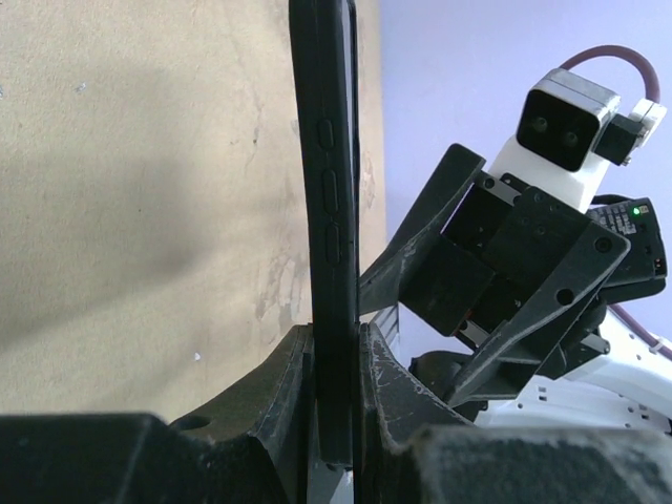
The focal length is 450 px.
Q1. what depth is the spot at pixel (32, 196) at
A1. 17.3cm

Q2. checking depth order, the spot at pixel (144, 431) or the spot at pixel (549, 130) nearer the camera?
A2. the spot at pixel (144, 431)

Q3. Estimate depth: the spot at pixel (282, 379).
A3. 9.4cm

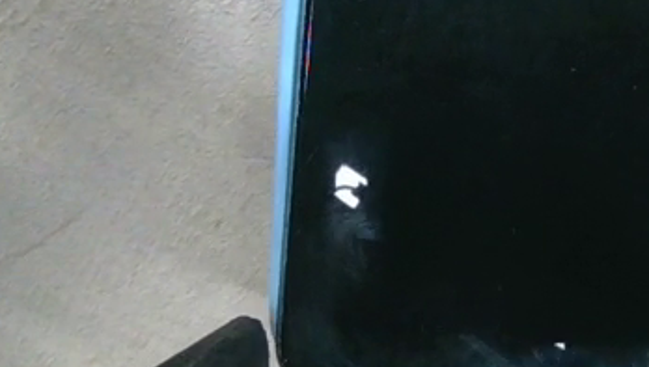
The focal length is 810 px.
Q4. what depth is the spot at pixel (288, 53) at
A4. 12.9cm

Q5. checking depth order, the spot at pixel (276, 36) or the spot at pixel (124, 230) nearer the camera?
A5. the spot at pixel (276, 36)

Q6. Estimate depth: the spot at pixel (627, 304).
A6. 13.0cm

